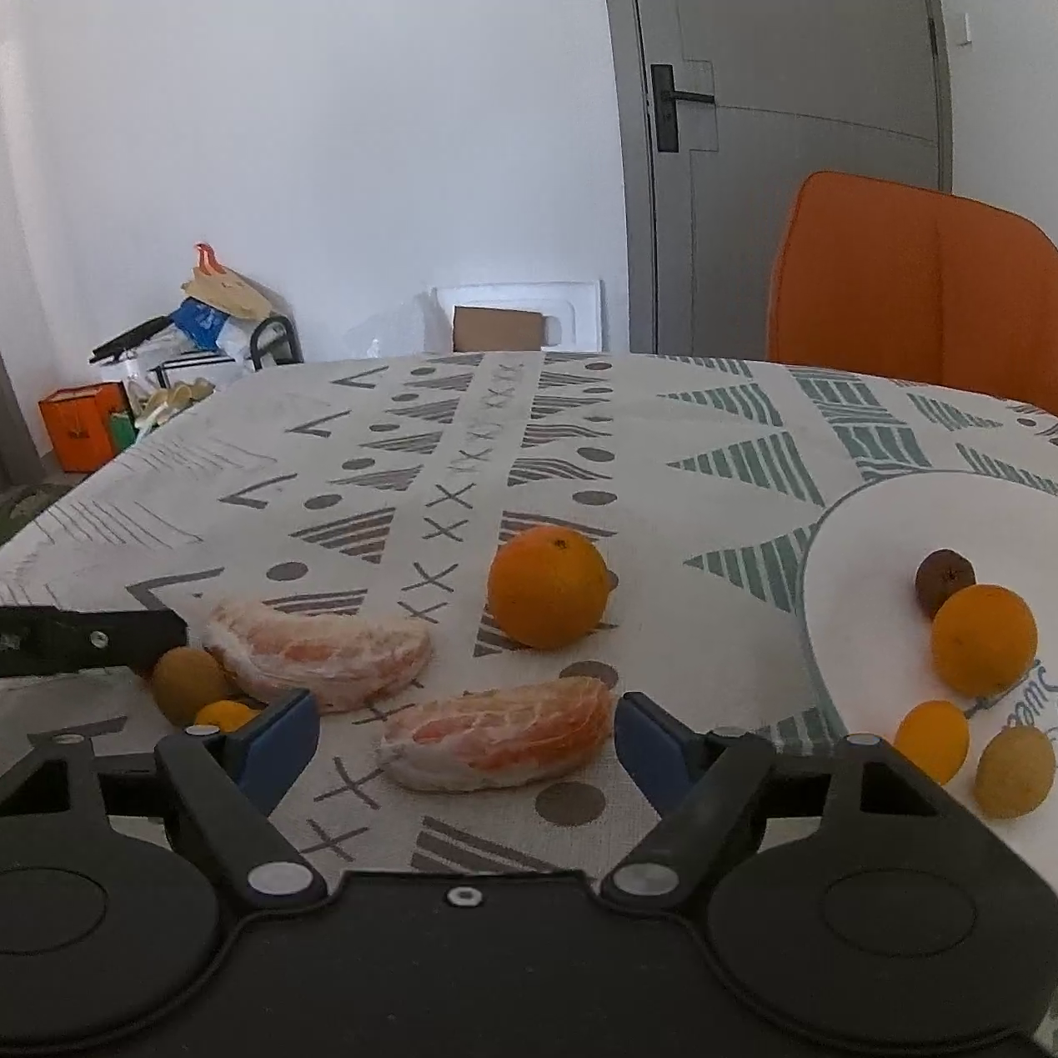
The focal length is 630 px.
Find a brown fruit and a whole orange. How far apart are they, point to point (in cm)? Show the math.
Brown fruit: at (189, 679), depth ≈ 18.4 cm
Whole orange: at (546, 581), depth ≈ 19.9 cm
Gap across the image ≈ 11.9 cm
Depth gap = 19.9 - 18.4 = 1.5 cm
Total distance = sqrt(gap across the image^2 + depth gap^2) = sqrt(11.9^2 + 1.5^2) = 12.0 cm
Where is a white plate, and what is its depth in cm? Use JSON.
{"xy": [986, 509], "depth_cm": 18.9}
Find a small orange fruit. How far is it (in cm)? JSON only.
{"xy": [986, 638], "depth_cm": 14.1}
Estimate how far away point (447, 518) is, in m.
0.273
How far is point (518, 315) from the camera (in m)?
1.578
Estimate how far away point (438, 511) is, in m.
0.276
